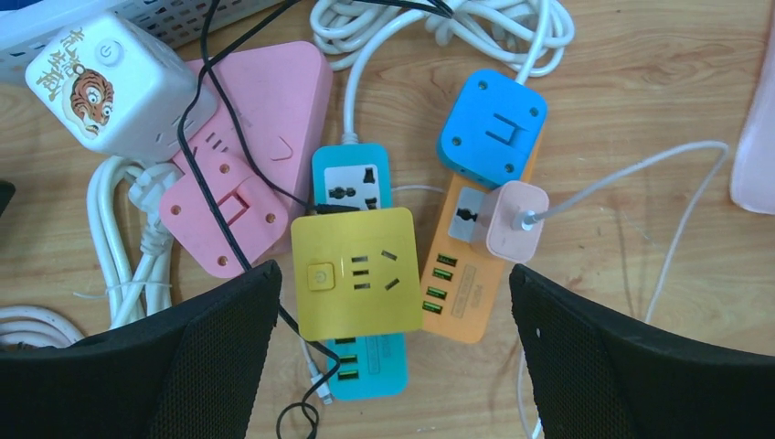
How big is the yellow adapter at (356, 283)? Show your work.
Physical size ≈ 5.8 cm
Edge pixels: (350, 212), (362, 335)
Size in pixels = sqrt((362 - 350)^2 + (335 - 212)^2) = 124 px
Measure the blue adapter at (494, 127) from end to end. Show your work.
Physical size ≈ 6.7 cm
Edge pixels: (470, 178), (516, 83)
Size in pixels = sqrt((516 - 470)^2 + (178 - 83)^2) = 106 px
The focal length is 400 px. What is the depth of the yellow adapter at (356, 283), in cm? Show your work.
Depth = focal length * physical size / size in pixels = 400 * 5.8 / 124 = 18.7 cm
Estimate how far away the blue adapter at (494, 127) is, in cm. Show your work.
Depth = focal length * physical size / size in pixels = 400 * 6.7 / 106 = 25.3 cm
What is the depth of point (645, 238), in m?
0.293
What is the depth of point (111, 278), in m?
0.248
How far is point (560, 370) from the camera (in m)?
0.104
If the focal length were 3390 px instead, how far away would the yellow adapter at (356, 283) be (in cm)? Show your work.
Depth = focal length * physical size / size in pixels = 3390 * 5.8 / 124 = 158.6 cm
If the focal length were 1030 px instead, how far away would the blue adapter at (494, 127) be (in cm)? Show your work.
Depth = focal length * physical size / size in pixels = 1030 * 6.7 / 106 = 65.1 cm
